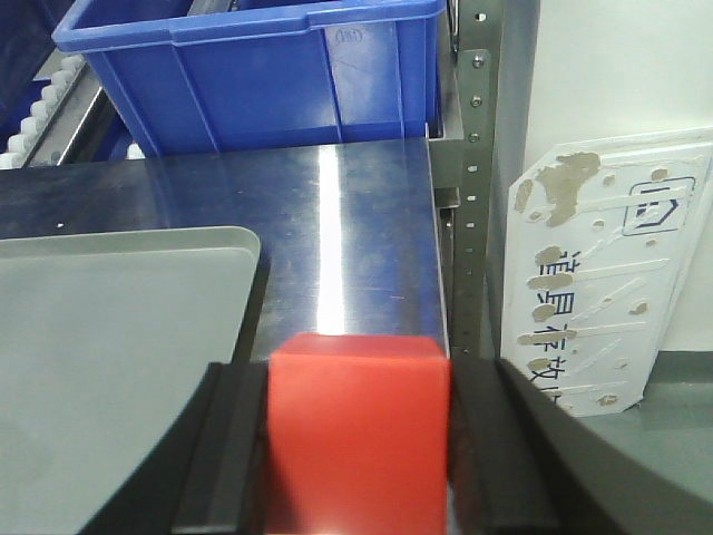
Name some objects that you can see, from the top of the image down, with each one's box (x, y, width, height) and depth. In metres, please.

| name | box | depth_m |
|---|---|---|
| blue plastic bin | [53, 0, 392, 156] | 0.530 |
| white panel | [525, 0, 188, 350] | 0.764 |
| white panel | [501, 129, 212, 287] | 0.897 |
| gray tray | [0, 227, 260, 308] | 0.412 |

